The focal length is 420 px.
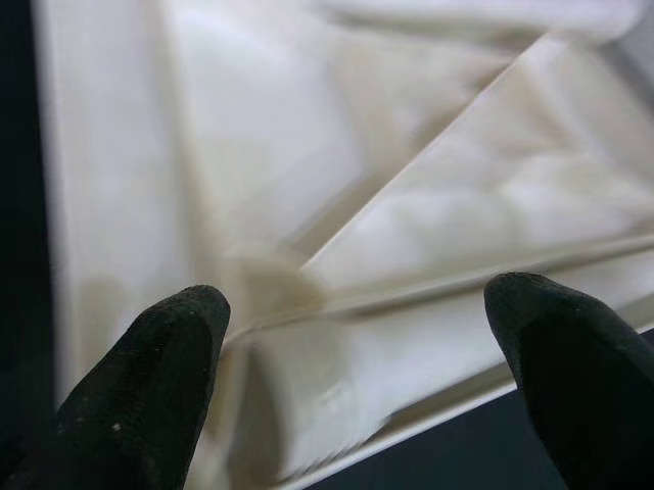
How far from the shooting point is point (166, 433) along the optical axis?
66 mm

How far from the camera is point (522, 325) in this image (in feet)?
0.273

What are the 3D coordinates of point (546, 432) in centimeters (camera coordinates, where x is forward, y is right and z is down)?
(7.5, 3.9, 3.4)

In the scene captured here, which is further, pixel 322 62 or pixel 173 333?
pixel 322 62

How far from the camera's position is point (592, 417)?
0.215 ft

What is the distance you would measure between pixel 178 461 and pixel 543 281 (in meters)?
0.080

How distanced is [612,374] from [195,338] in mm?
70

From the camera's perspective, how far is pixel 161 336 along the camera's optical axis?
0.071 m

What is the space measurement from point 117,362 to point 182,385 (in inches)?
0.49

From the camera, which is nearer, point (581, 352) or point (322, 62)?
point (581, 352)

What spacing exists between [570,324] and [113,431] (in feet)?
0.239

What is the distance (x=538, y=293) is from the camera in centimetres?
8.3

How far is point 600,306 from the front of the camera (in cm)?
7.5

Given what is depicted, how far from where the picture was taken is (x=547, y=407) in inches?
2.93

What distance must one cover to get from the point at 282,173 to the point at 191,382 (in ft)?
0.402

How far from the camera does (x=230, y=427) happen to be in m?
0.109

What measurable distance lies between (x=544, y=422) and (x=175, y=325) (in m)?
0.068

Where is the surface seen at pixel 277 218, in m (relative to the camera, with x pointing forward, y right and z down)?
(0.166, -0.021, -0.010)

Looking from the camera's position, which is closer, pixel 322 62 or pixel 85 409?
pixel 85 409

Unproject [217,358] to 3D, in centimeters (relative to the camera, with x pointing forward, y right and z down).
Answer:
(9.2, -2.5, 2.5)

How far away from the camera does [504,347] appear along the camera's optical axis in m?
0.093
